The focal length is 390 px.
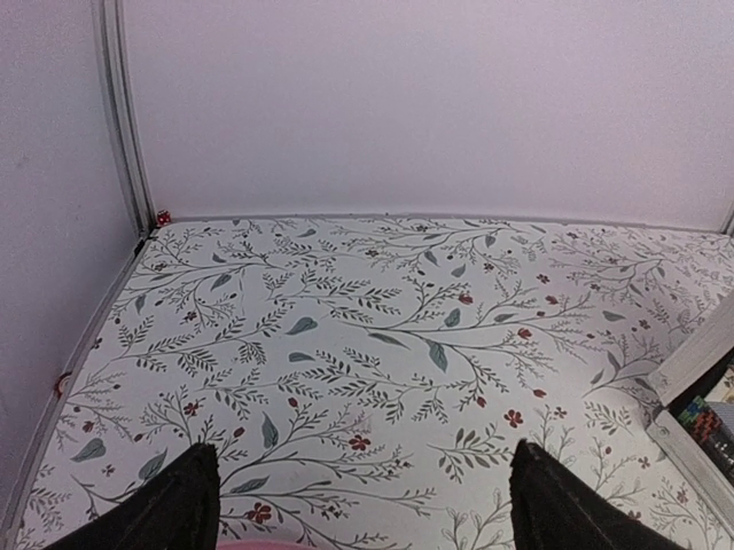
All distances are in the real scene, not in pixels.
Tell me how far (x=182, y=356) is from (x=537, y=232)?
491 millimetres

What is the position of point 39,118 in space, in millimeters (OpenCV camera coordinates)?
(-339, -159, 290)

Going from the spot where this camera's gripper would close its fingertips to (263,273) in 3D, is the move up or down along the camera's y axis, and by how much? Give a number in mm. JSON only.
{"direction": "up", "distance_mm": 48}

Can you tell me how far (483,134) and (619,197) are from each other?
30.1cm

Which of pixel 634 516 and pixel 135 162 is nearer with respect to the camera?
pixel 634 516

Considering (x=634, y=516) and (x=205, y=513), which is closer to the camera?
(x=205, y=513)

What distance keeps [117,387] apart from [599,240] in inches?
25.64

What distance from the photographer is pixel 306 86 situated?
0.462 meters

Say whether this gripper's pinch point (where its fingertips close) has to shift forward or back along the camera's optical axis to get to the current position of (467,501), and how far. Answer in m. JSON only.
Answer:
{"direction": "forward", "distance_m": 0.142}

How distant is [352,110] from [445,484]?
17.36 inches

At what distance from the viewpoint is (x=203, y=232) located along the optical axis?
50.0 cm

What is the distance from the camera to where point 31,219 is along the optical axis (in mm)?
300

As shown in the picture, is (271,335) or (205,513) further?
(271,335)

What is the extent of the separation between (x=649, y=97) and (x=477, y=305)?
18.42 inches

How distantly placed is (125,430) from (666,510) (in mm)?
445

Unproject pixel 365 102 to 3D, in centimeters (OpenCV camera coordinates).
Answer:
(0.2, -21.9, 48.0)

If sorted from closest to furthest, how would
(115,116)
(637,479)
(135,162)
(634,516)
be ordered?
(634,516) < (637,479) < (115,116) < (135,162)

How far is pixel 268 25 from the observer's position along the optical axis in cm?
40.8

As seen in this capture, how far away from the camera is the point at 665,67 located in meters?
0.437

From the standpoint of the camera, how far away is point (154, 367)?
316 millimetres

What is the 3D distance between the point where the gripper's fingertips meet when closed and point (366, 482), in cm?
18.2

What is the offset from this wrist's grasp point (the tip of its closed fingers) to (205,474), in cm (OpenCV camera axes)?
(-4.0, 0.0, -0.9)

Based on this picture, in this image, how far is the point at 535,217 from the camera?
0.602m

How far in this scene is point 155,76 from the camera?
42.7cm

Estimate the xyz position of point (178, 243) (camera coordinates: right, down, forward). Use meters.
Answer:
(-0.244, -0.035, 0.477)

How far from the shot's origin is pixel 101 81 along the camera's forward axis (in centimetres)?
39.2

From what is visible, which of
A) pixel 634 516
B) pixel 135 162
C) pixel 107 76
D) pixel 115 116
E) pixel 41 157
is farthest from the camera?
pixel 135 162
